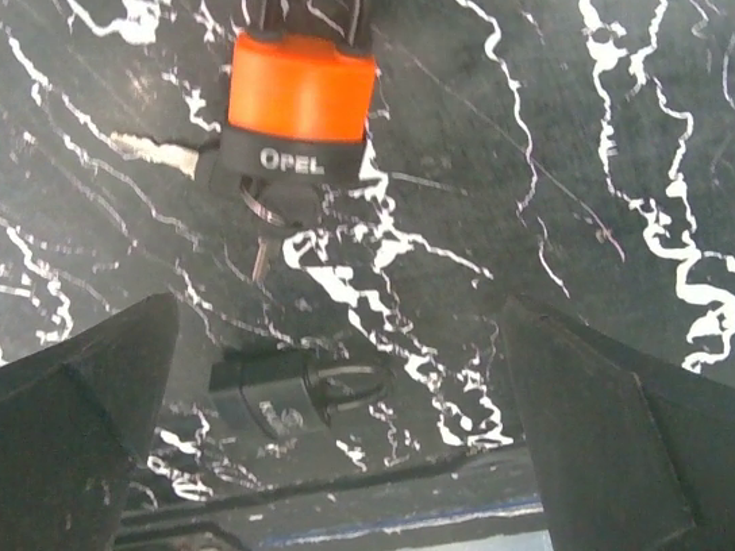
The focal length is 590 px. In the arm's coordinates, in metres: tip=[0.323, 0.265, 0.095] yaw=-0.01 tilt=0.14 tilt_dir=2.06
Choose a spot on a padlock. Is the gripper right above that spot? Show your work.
Padlock: pixel (293, 138)
Going straight down, the gripper lands at: (332, 174)
Gap right in the image ≈ -0.011 m
Gap up in the image ≈ 0.014 m
Image right, in the arm's axes = (cos(yaw), sin(yaw)) = (cos(-0.01), sin(-0.01)) = (1.000, -0.010)
Image up, in the arm's axes = (-sin(yaw), cos(yaw)) = (0.010, 1.000)
Move = gap right × image right + gap up × image up = -0.011 × (1.000, -0.010) + 0.014 × (0.010, 1.000) = (-0.011, 0.014) m
Goal = tip + move = (0.323, 0.265) + (-0.011, 0.014) = (0.312, 0.279) m
Length of the move = √((-0.011)² + 0.014²) = 0.018 m
Lined up (within 0.02 m)? 0.018 < 0.02, so yes
